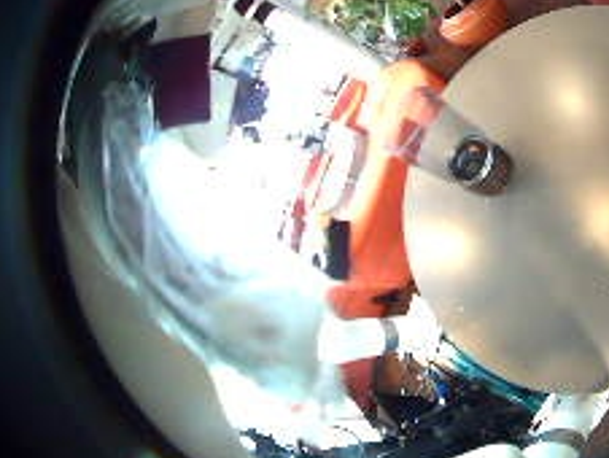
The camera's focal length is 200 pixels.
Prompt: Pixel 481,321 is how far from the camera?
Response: 283 millimetres.

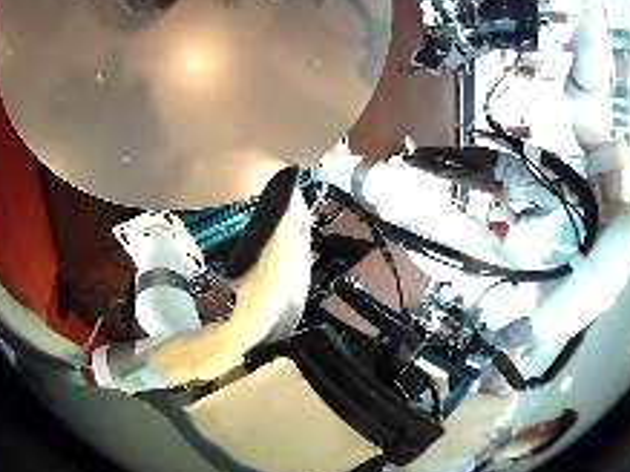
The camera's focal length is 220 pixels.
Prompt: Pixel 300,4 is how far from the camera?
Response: 237 millimetres.

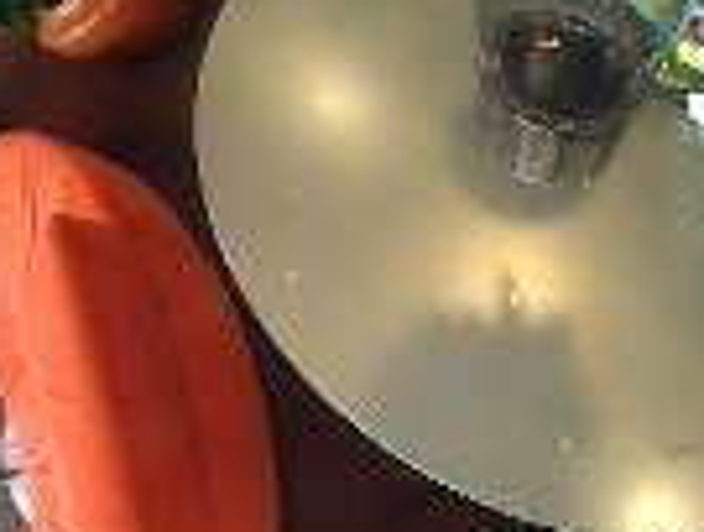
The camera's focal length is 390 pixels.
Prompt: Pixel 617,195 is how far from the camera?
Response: 312 millimetres.

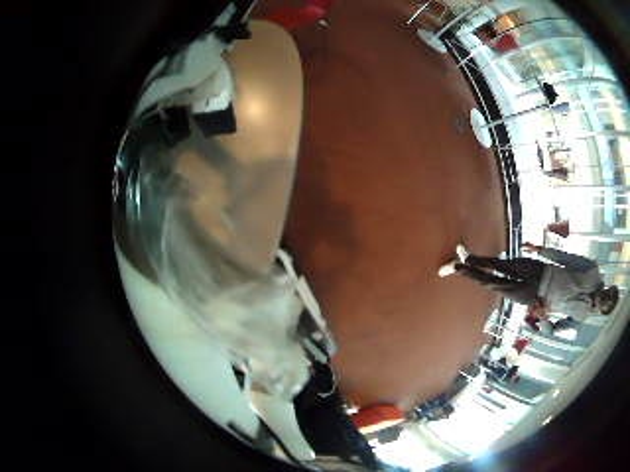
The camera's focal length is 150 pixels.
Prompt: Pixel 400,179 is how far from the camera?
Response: 925 millimetres.

